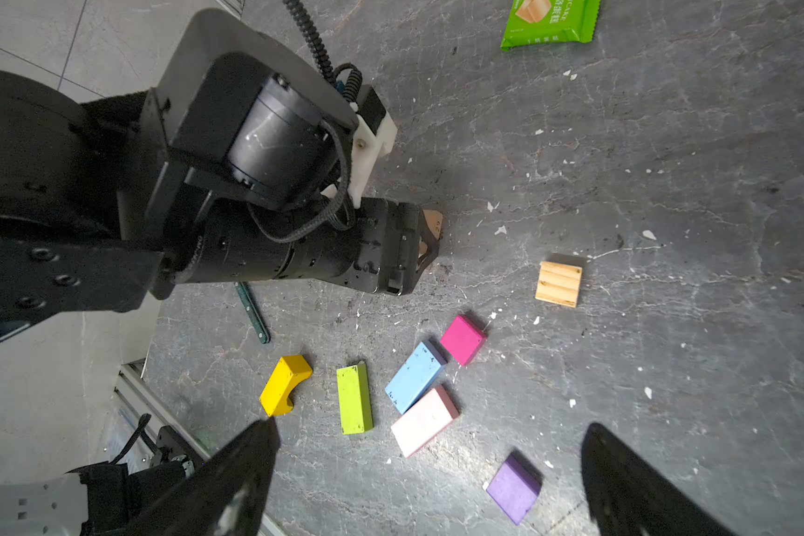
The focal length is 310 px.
Prompt: To drag the pink bar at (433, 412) away from the small tan cube at (560, 276), should I pull it rightward in the picture?
Response: no

Prompt: Slicing the image top to bottom at a point between the green snack packet at (554, 15) and the pink bar, would the pink bar be in the left or right half?
Response: left

Prompt: From the camera's point of view, which way should the gripper move to reach the small tan cube at (560, 276), right or left?
Response: right

